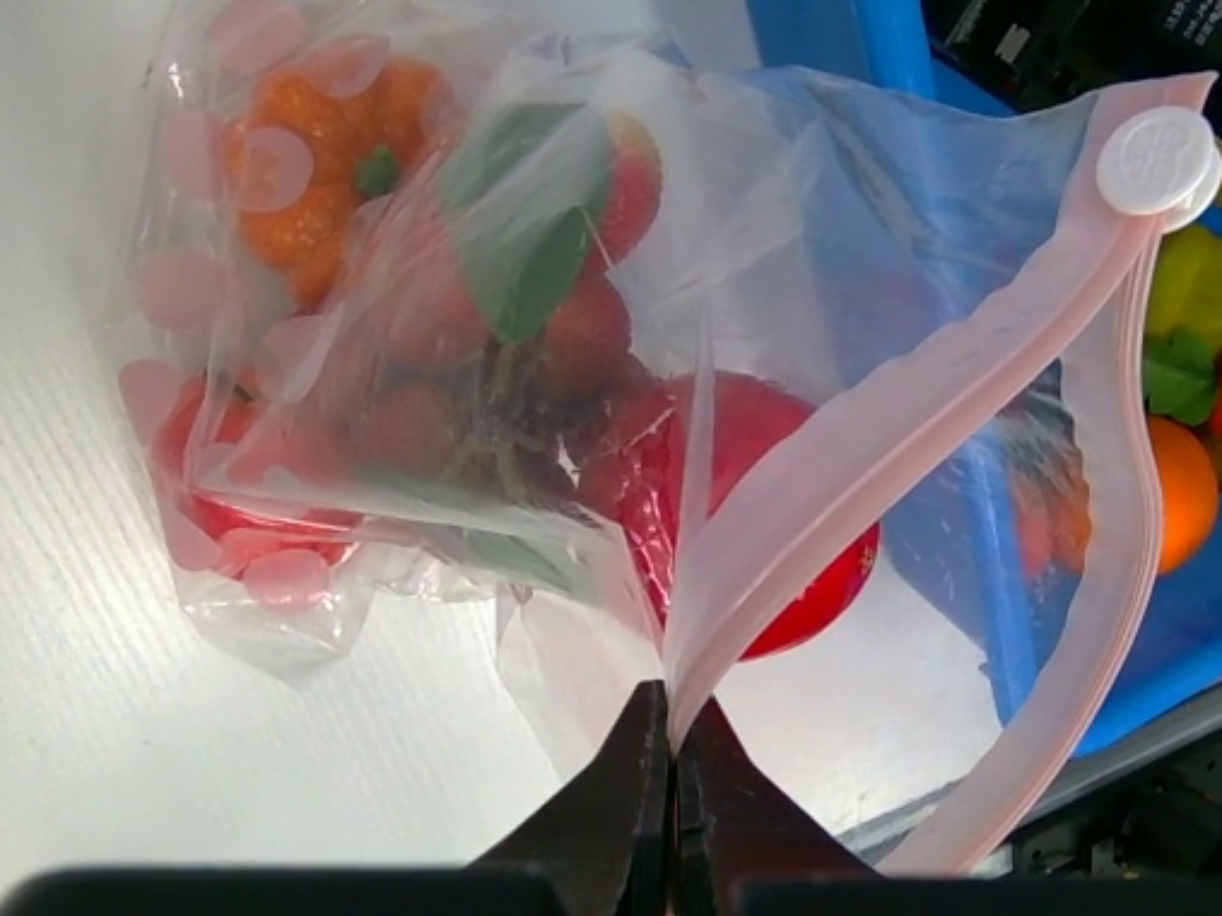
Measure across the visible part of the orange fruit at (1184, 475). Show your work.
Real size ≈ 5.5 cm
Endpoints: (1180, 425), (1191, 554)
Size in the image = sqrt((1191 - 1180)^2 + (554 - 425)^2) = 129 px
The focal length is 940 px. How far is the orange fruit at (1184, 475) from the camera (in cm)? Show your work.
Distance = focal length * real size / size in the image = 940 * 5.5 / 129 = 40.1 cm
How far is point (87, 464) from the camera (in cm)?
31.1
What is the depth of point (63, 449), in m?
0.307
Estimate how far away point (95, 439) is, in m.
0.310
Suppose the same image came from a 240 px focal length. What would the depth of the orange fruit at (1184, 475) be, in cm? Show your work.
Distance = focal length * real size / size in the image = 240 * 5.5 / 129 = 10.2 cm
